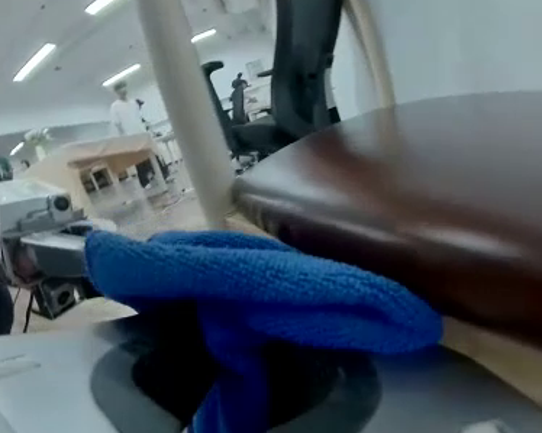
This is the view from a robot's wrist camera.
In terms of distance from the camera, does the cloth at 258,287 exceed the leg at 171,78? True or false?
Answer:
False.
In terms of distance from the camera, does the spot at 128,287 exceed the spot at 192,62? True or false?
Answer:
False.
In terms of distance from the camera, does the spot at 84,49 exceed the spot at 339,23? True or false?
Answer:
True.
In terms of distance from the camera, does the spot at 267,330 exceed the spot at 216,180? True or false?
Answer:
False.
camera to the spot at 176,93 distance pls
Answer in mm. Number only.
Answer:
102
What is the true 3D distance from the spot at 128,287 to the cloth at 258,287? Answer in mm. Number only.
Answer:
43
